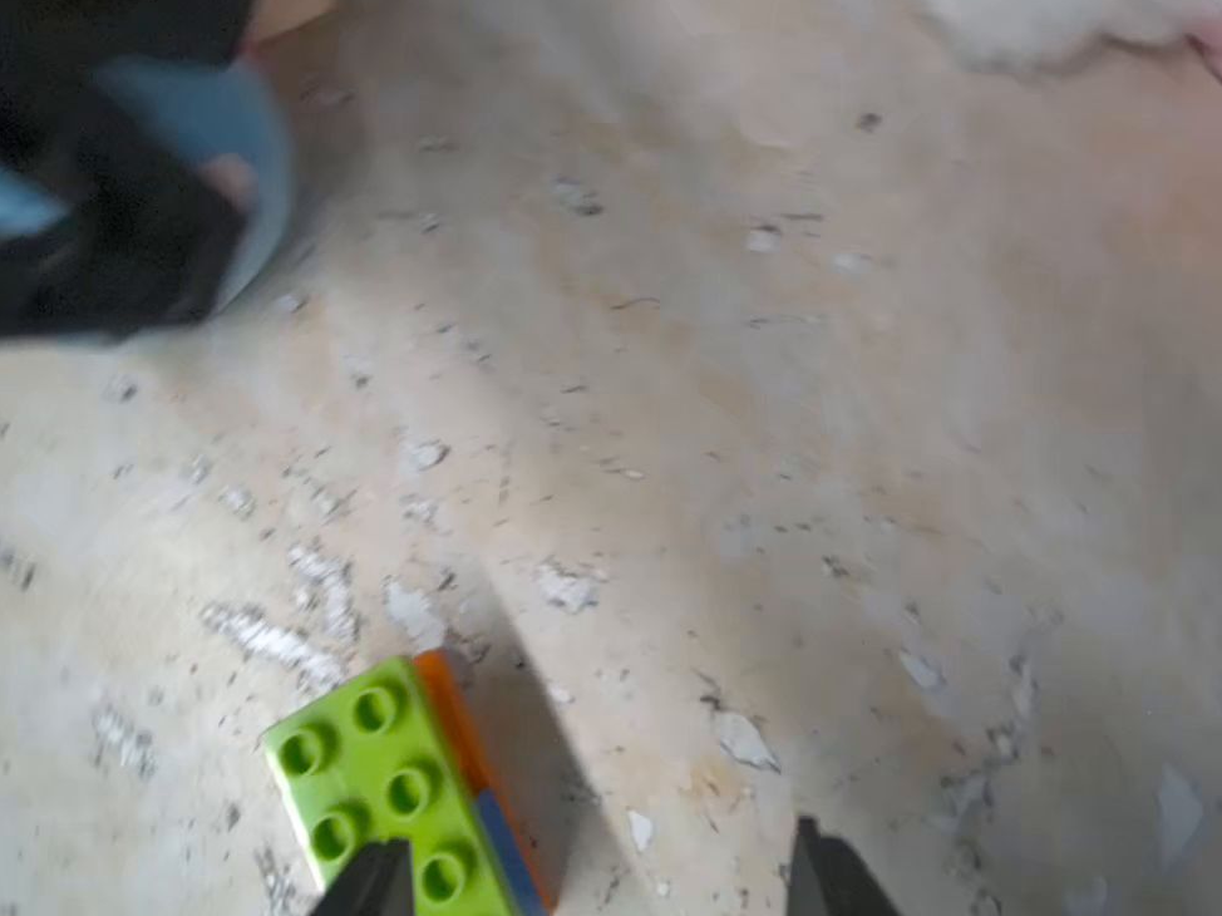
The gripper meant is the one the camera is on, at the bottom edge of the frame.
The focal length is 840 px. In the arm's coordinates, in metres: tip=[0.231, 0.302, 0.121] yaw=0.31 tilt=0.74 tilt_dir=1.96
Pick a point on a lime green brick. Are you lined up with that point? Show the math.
Lime green brick: pixel (359, 756)
Going straight down, the gripper lands at: (612, 765)
Gap right in the picture: about -0.050 m
Gap up in the picture: about 0.005 m
Picture right, in the arm's axes = (cos(yaw), sin(yaw)) = (cos(0.31), sin(0.31)) = (0.952, 0.305)
Picture up, in the arm's axes = (-sin(yaw), cos(yaw)) = (-0.305, 0.952)
Move = gap right * picture right + gap up * picture up = -0.050 * (0.952, 0.305) + 0.005 * (-0.305, 0.952) = (-0.049, -0.010) m
New position = tip + move = (0.231, 0.302) + (-0.049, -0.010) = (0.182, 0.292) m
Distance to move = sqrt((-0.049)^2 + (-0.010)^2) = 0.050 m
Lined up (within 0.02 m)? 0.050 >= 0.02, so no
